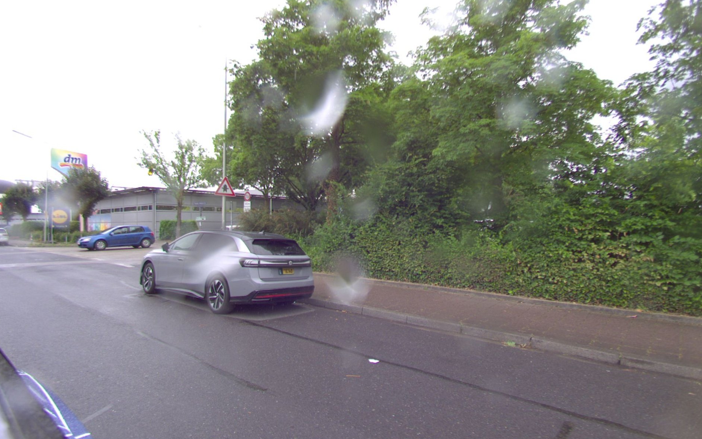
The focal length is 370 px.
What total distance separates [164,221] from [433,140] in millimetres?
34623

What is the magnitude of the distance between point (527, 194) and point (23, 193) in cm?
5982

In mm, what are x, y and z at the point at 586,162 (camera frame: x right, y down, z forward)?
(4816, -1132, 7648)

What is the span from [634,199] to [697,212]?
4.02 ft

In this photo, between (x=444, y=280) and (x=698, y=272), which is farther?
(x=444, y=280)

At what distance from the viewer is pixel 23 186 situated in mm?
47087

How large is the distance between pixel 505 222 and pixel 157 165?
2772 centimetres

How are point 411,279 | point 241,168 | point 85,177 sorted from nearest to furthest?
1. point 411,279
2. point 241,168
3. point 85,177

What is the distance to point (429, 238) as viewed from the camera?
353 inches

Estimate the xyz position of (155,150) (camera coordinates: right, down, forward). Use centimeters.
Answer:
(-1594, -547, 2996)

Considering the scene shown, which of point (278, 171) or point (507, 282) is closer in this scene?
point (507, 282)

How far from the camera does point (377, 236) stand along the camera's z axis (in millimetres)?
9711

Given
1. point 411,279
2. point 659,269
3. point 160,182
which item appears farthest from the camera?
point 160,182

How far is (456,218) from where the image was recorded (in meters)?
9.48

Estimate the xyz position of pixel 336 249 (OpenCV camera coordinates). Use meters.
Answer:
(-0.41, 0.86, 10.70)

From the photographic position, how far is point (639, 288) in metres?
6.26

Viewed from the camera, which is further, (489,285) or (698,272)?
(489,285)

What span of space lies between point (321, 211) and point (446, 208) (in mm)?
12528

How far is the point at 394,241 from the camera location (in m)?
9.47

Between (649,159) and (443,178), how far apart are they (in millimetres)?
4510

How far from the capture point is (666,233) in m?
6.29

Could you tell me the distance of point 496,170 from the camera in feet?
33.5

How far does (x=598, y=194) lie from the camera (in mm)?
6994
